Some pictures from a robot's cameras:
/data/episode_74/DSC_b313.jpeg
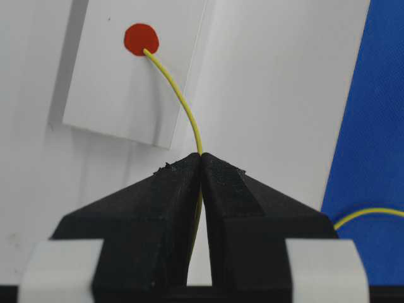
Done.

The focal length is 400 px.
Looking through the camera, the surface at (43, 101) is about 215 mm away.
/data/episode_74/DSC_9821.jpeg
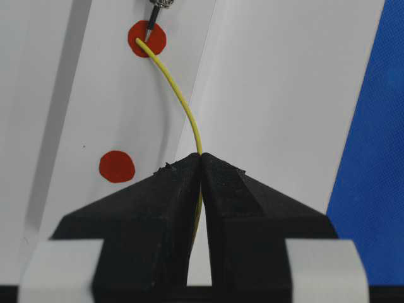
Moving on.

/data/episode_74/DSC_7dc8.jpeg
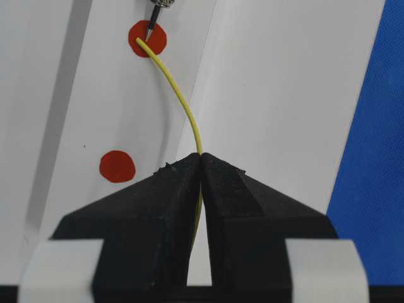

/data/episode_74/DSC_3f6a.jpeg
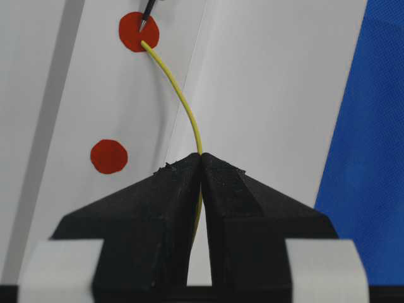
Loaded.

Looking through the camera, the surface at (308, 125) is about 220 mm away.
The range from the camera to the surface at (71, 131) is 188 mm.
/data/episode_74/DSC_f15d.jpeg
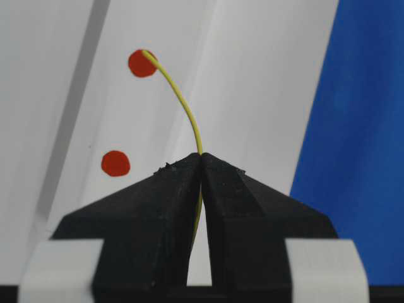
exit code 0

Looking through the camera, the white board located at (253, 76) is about 267 mm away.
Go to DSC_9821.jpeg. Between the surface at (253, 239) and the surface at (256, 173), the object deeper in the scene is the surface at (256, 173).
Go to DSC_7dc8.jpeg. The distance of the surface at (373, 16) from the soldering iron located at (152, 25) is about 120 mm.
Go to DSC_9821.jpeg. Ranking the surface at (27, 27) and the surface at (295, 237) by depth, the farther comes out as the surface at (27, 27).
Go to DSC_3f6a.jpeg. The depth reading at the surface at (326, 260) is 67 mm.
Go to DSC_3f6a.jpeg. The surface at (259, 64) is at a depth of 215 mm.
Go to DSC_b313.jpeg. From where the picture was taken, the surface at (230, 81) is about 221 mm away.
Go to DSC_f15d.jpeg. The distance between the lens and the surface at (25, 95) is 250 mm.
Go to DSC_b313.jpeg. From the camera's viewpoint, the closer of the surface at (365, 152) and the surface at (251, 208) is the surface at (251, 208).
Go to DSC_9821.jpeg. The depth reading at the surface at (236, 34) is 209 mm.
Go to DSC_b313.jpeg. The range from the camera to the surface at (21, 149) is 216 mm.
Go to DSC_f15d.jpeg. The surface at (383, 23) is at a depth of 273 mm.
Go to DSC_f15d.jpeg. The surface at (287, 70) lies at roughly 269 mm from the camera.
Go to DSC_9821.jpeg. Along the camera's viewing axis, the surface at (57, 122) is 206 mm out.
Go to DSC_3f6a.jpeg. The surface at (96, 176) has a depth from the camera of 191 mm.
